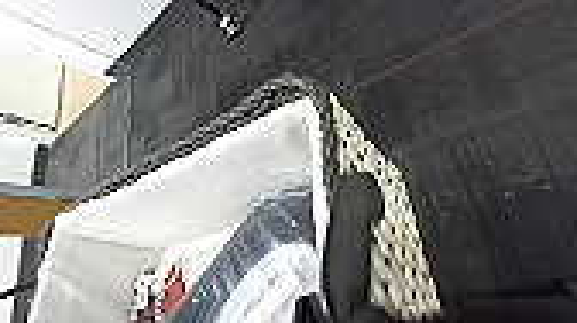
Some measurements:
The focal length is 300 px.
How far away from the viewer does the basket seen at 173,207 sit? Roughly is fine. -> approximately 0.34 metres
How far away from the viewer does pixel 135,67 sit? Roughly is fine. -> approximately 2.01 metres
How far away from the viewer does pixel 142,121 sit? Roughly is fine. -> approximately 1.78 metres
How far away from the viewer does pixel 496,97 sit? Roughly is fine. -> approximately 0.69 metres
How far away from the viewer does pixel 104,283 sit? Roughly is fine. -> approximately 0.39 metres
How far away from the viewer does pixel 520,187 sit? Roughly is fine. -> approximately 0.63 metres
